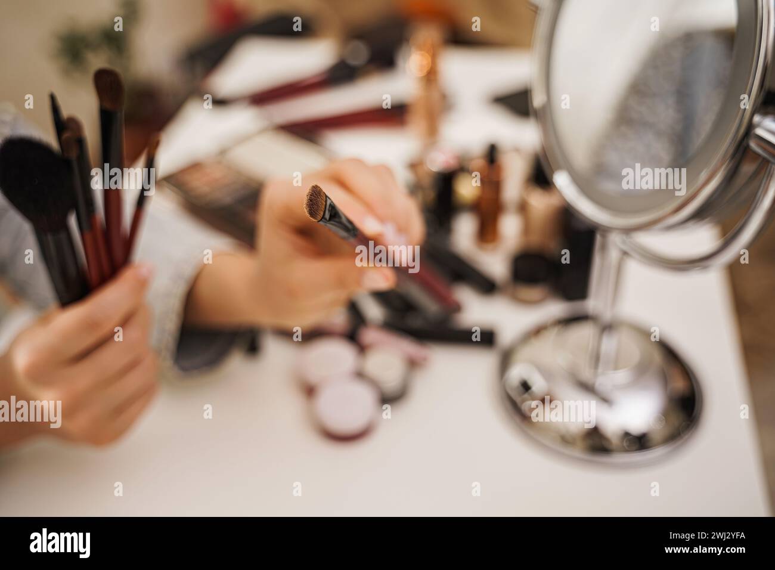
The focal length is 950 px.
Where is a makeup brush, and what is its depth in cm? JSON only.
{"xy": [112, 156], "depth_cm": 52.6}
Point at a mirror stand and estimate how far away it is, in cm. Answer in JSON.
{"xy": [601, 378], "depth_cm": 61.9}
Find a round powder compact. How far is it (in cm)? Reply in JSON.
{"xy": [346, 407], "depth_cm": 62.1}
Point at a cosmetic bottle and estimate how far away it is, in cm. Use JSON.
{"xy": [538, 239], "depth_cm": 75.0}
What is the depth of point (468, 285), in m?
0.731
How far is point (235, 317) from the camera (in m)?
0.661
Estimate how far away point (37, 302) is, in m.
0.677
